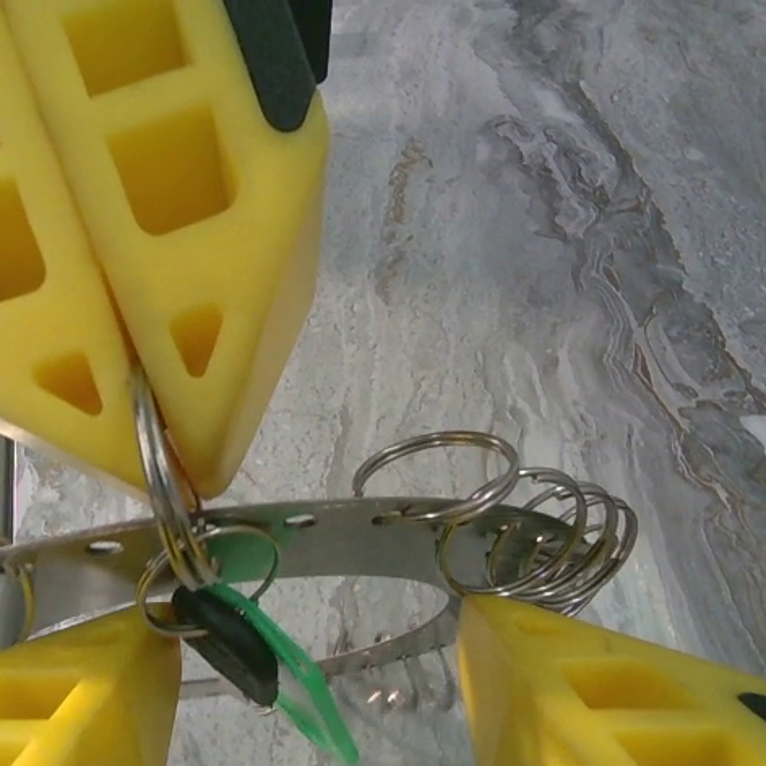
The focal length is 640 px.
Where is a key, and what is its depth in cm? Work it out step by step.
Location: (232, 645)
Edges: (174, 592), (278, 688)
Size in pixels = √((278 − 174)² + (688 − 592)²) = 142 px
Real size ≈ 1.8 cm
Depth = focal length × real size / size in pixels = 640 × 1.8 / 142 = 8.1 cm
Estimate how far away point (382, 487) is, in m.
0.24
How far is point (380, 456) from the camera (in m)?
0.24
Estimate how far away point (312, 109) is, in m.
0.06
